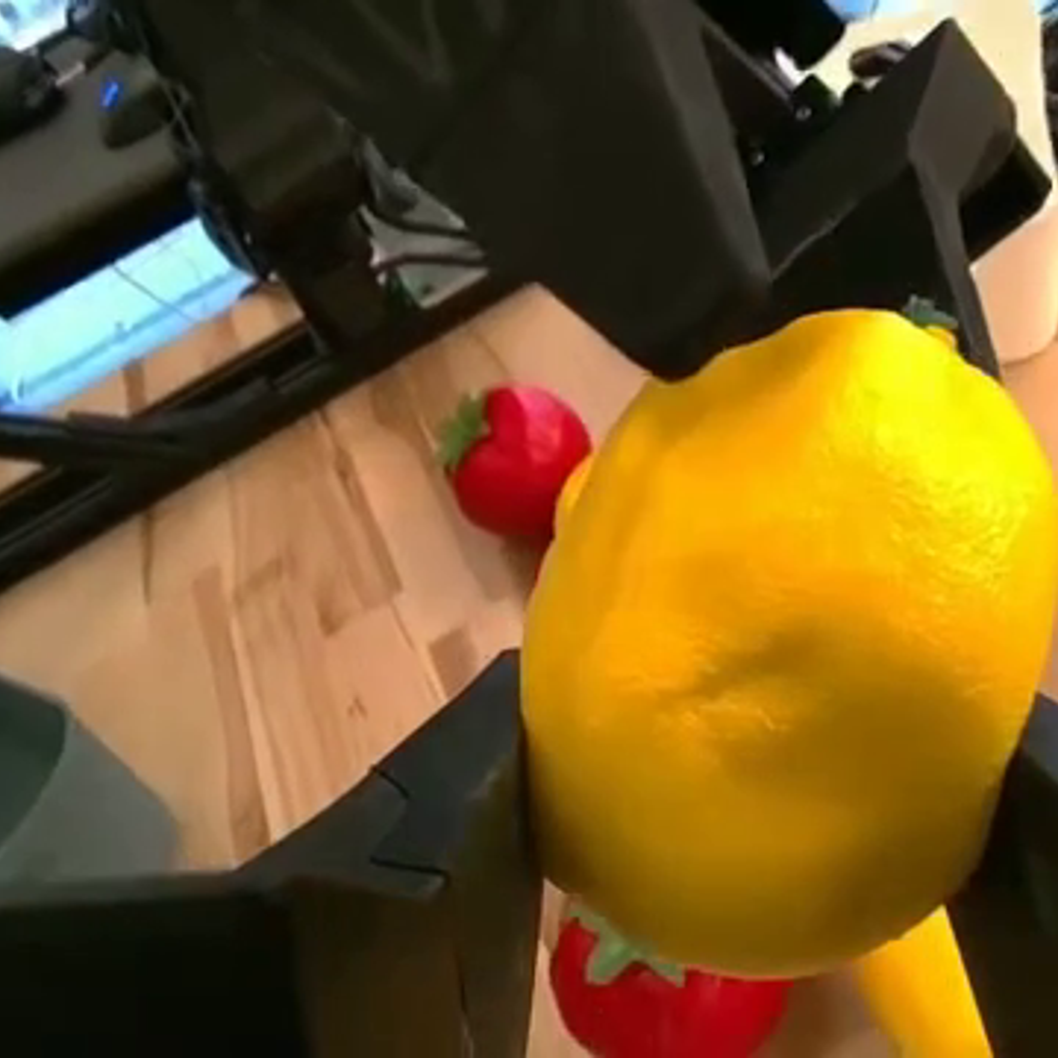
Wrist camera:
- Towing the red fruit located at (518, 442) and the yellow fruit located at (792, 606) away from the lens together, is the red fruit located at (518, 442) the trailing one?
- no
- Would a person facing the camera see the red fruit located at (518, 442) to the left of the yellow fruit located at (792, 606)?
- no
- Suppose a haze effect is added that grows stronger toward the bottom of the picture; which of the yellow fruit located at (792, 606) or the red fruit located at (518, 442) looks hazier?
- the yellow fruit
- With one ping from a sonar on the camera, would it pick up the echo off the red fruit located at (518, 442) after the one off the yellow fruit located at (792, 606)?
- yes
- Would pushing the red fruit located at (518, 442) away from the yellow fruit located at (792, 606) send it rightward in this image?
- no
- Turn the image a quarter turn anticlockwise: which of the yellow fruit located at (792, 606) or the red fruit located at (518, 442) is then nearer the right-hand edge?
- the yellow fruit
